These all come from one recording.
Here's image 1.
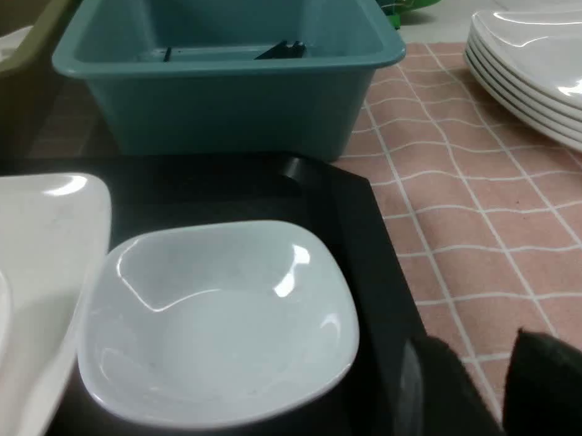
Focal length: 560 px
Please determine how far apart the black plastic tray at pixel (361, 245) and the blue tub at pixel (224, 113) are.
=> 13.8 centimetres.
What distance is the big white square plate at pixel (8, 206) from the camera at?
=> 35.6 centimetres.
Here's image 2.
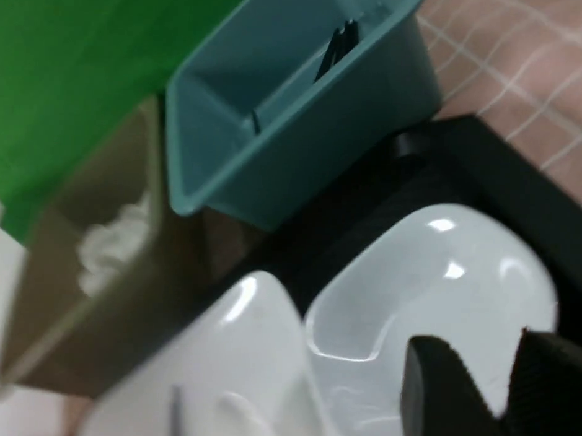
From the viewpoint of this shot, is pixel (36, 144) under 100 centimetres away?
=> Yes.
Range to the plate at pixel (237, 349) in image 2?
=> 40.6 centimetres.
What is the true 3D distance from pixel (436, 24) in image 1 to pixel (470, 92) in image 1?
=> 18.6 centimetres.
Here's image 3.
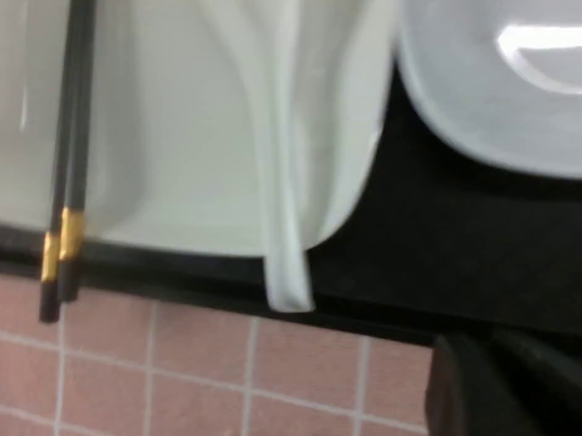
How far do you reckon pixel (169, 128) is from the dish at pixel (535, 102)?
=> 14.6 centimetres.
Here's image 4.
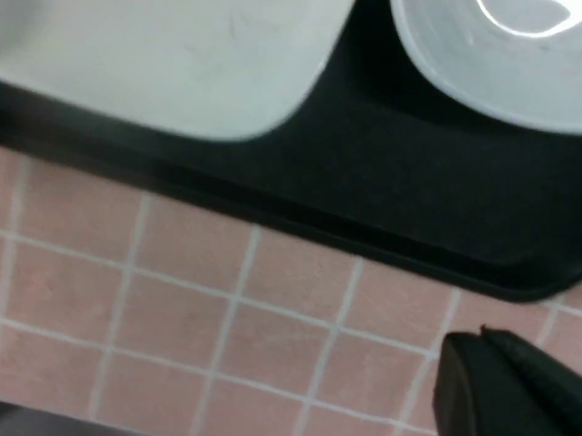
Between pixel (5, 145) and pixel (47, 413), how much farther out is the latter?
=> 4.8 centimetres.
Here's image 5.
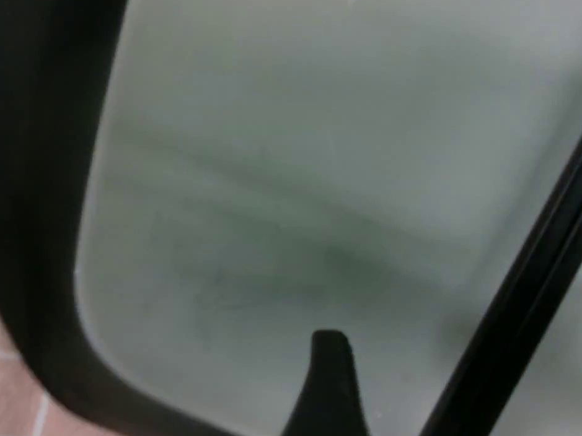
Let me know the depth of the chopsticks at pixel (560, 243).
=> 13.6 centimetres.
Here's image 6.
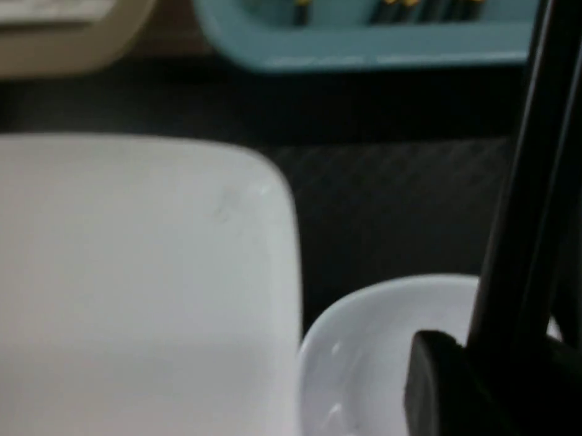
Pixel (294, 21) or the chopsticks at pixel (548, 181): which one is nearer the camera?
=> The chopsticks at pixel (548, 181).
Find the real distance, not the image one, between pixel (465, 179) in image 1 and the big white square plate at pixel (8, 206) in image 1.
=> 31.7 centimetres.
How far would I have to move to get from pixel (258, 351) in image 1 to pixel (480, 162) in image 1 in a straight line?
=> 25.1 centimetres.
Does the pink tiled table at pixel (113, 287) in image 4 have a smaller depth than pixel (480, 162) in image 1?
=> Yes.
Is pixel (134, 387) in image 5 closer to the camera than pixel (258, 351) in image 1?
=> Yes.
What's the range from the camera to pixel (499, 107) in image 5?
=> 13.0 centimetres.
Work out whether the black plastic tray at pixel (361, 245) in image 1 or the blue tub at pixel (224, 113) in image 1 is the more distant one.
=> The blue tub.
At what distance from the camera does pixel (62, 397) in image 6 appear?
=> 28.8 centimetres.
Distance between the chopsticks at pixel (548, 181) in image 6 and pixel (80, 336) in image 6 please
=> 25.6 centimetres.
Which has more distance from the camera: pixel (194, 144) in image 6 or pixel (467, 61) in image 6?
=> Pixel (194, 144) in image 6.
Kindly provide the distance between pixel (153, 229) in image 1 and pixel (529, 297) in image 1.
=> 23.2 centimetres.
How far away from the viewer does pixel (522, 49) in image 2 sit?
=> 40.8 centimetres.
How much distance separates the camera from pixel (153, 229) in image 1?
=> 36.3 centimetres.
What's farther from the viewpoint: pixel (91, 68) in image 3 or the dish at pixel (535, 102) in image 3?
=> Pixel (91, 68) in image 3.
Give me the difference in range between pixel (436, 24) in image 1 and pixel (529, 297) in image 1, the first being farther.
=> 35.7 centimetres.
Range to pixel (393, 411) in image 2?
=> 28.7 centimetres.
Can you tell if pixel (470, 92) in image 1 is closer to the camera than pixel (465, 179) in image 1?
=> No.
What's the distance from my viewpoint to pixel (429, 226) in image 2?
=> 31.6 centimetres.
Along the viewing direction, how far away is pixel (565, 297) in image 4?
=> 27.2 centimetres.
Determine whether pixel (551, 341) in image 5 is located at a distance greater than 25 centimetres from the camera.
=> No.
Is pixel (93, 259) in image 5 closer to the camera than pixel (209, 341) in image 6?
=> Yes.
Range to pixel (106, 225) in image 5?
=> 15.2 centimetres.
